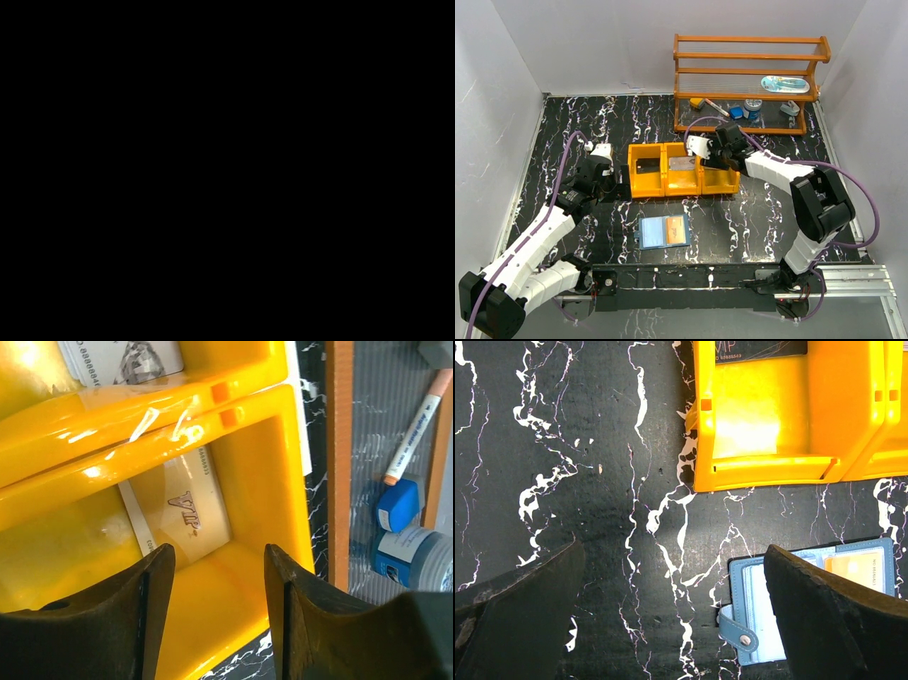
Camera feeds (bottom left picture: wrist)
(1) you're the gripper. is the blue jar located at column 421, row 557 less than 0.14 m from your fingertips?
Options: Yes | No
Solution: No
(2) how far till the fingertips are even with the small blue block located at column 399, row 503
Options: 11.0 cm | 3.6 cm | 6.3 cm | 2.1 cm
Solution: 11.0 cm
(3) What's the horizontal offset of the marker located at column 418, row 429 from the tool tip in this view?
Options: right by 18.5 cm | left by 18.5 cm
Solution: right by 18.5 cm
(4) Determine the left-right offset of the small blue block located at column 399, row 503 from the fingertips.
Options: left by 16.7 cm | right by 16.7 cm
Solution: right by 16.7 cm
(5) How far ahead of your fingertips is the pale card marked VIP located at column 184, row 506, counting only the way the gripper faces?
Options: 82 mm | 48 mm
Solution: 48 mm
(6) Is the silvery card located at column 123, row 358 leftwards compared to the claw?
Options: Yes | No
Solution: Yes
